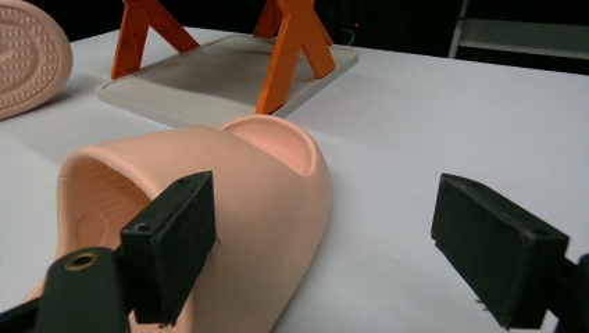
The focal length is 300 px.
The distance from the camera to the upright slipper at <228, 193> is 4.5 inches.
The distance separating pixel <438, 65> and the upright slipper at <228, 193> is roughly 14.4 inches.
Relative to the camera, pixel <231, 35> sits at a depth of 20.3 inches.
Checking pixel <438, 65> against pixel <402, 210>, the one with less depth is pixel <402, 210>.
